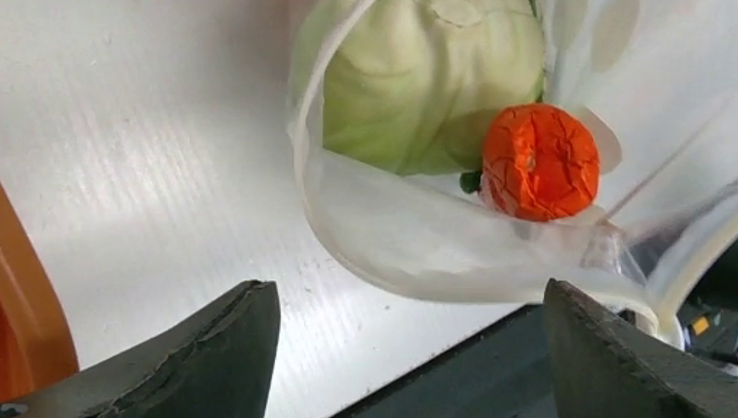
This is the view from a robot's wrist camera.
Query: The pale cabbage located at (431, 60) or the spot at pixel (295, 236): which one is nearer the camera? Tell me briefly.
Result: the pale cabbage located at (431, 60)
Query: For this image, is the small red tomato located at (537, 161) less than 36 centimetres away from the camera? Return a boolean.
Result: True
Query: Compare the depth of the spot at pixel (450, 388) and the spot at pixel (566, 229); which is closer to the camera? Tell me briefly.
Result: That would be the spot at pixel (566, 229).
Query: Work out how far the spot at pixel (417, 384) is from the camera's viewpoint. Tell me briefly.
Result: Its depth is about 36.7 centimetres.
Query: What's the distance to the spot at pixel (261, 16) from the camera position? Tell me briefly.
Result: The spot at pixel (261, 16) sits about 31.4 centimetres away.
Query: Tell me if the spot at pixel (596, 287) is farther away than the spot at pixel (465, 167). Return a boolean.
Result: False
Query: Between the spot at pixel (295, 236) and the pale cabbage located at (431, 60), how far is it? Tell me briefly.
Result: Around 14.8 centimetres, point to point.
